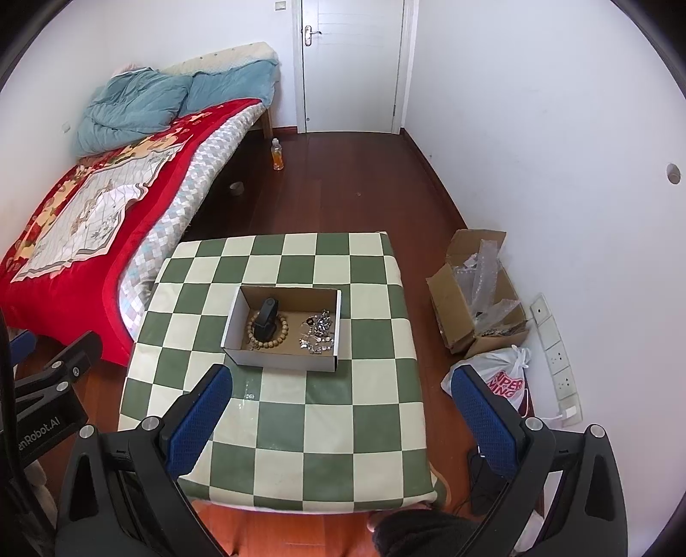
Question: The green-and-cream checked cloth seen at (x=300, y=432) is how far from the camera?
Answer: 37.4 centimeters.

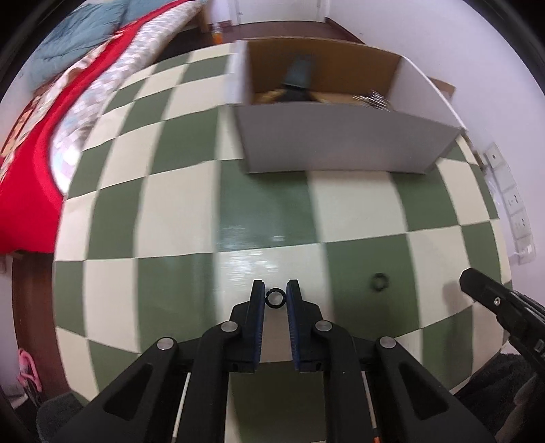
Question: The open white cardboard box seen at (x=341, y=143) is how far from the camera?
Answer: 13.6 centimeters.

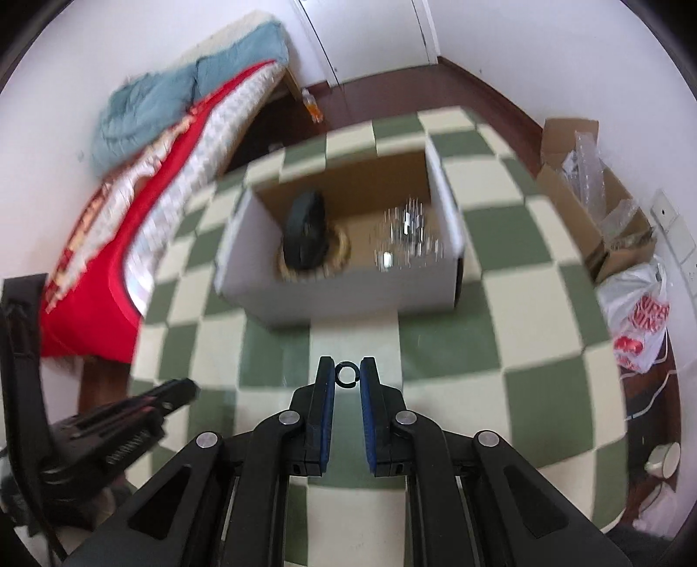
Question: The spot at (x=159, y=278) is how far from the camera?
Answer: 37.4 centimeters.

